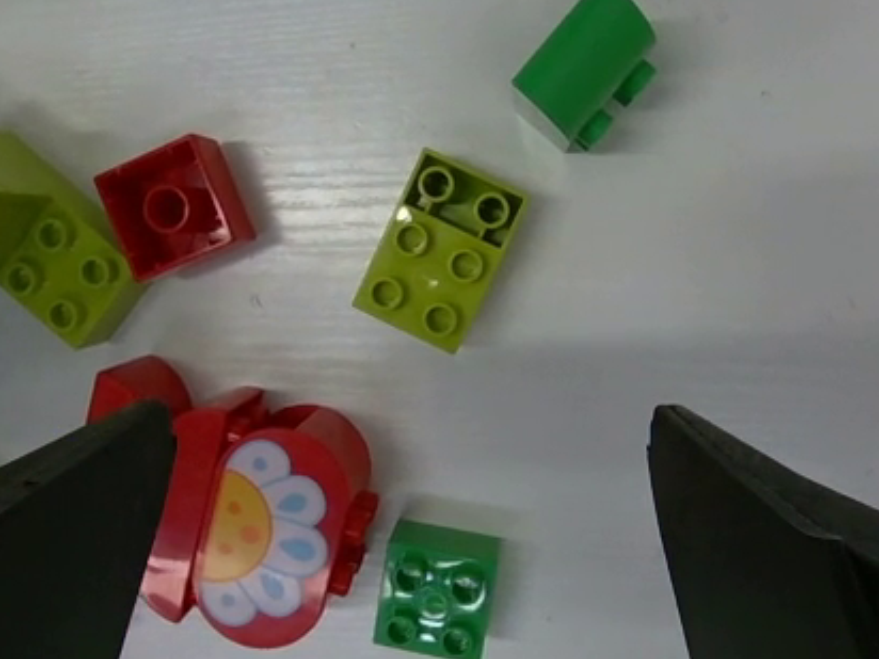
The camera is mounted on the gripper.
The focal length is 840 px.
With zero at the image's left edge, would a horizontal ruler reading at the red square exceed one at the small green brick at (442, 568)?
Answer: No.
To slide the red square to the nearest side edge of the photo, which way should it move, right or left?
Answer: Left.
